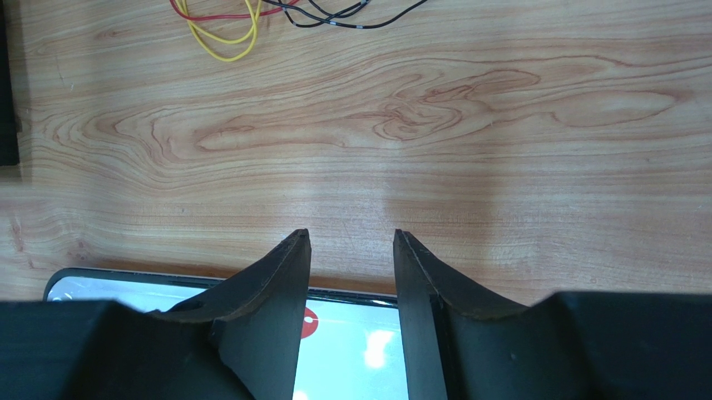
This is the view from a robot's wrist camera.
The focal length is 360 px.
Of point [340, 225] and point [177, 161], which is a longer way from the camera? point [177, 161]
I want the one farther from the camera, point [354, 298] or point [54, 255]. point [54, 255]
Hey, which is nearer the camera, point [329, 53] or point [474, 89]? point [474, 89]
